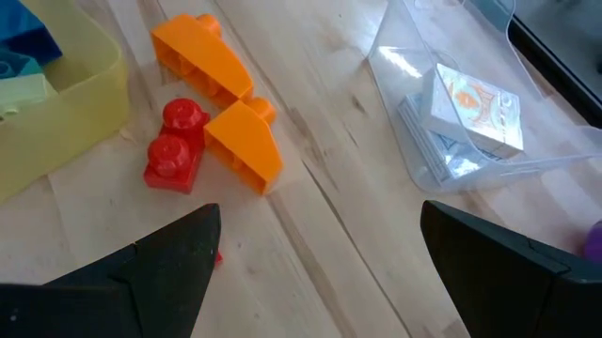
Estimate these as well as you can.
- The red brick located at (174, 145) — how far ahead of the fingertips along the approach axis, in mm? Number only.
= 102
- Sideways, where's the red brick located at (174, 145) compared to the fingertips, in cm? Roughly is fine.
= 9 to the left
